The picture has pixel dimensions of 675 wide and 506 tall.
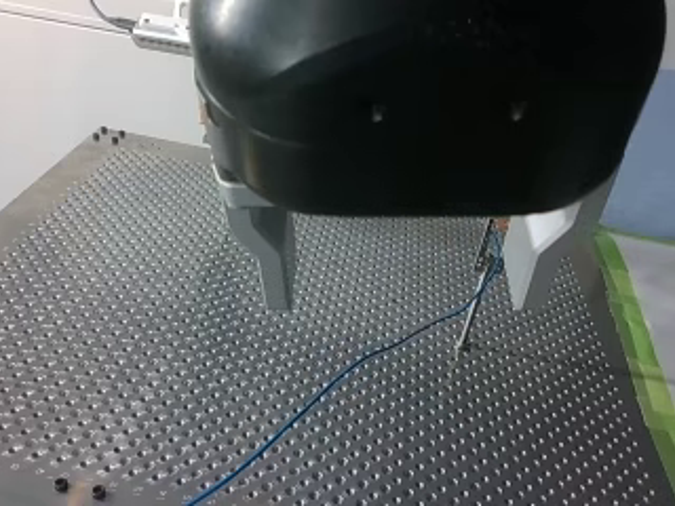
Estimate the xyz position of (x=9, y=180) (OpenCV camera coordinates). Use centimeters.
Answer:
(-85.3, -18.9, 170.4)

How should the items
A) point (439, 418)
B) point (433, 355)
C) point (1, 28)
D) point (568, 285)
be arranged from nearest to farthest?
point (439, 418) → point (433, 355) → point (568, 285) → point (1, 28)

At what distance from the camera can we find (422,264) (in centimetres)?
87.0

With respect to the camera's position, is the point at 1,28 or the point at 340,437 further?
the point at 1,28

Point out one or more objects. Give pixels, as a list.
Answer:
- clip post [481, 285]
- blue cable [321, 393]

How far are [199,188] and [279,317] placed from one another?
12.50 inches

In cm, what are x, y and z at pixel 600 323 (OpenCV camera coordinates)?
(33.5, 9.0, 81.0)

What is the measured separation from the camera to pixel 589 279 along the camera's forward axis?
902mm

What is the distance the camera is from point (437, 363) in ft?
2.288

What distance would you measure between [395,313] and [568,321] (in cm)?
22.7

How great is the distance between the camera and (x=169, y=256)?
797mm

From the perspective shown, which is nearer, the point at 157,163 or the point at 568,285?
the point at 568,285

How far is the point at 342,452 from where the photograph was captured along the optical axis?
1.890 feet

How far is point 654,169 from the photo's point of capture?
1247mm

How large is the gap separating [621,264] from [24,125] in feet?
4.612

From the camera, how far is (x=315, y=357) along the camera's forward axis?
67.8 centimetres

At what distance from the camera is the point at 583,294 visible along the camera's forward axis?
0.867 m

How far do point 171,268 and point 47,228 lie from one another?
0.171 meters
